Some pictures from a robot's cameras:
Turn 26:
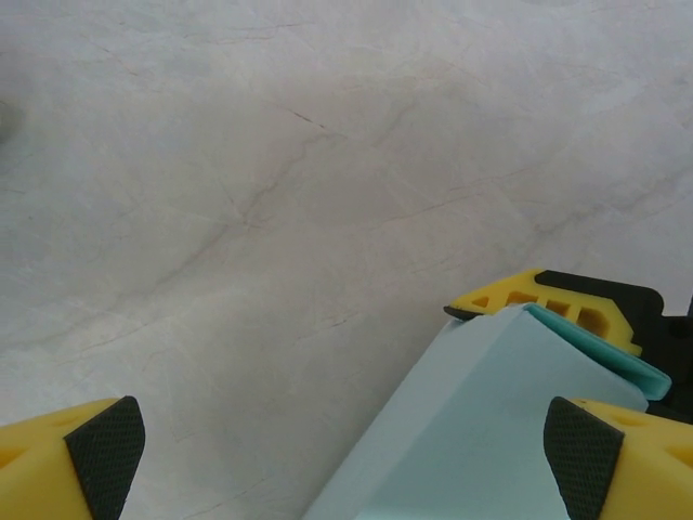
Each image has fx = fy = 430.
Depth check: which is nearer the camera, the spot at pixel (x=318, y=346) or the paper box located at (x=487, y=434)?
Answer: the paper box located at (x=487, y=434)
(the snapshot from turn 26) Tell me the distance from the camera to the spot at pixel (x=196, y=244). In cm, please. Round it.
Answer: 21 cm
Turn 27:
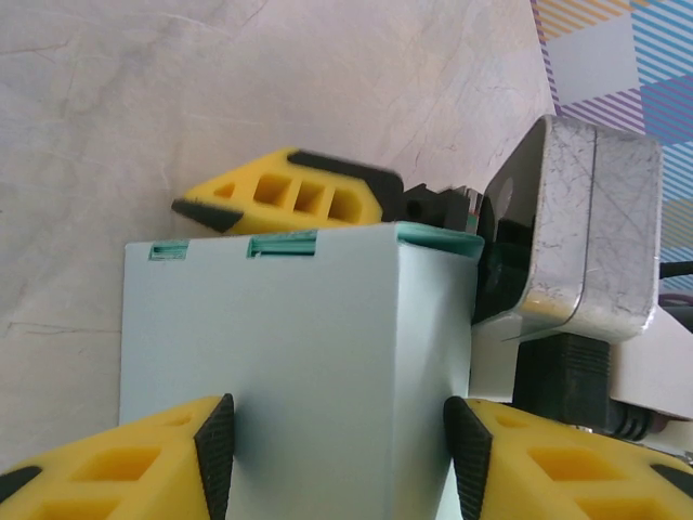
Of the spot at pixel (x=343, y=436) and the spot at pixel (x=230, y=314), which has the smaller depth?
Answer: the spot at pixel (x=343, y=436)
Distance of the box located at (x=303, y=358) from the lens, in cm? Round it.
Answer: 8 cm
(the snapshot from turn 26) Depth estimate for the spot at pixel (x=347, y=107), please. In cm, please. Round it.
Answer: 24 cm
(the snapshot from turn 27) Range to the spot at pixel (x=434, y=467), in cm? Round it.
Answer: 8 cm
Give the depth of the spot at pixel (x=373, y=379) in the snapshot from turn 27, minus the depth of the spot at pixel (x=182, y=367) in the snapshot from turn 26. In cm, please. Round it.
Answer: -13 cm
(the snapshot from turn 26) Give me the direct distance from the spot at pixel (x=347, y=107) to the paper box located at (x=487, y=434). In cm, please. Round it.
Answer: 19 cm
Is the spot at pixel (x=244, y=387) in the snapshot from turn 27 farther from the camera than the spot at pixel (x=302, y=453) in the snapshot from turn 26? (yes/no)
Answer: no
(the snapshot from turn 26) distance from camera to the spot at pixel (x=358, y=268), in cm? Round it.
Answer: 23 cm
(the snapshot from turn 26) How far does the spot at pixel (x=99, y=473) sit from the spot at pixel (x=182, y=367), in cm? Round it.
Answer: 13 cm
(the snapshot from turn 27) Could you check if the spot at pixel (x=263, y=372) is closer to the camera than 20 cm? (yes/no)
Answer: yes
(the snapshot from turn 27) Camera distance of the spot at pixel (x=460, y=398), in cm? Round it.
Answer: 9 cm
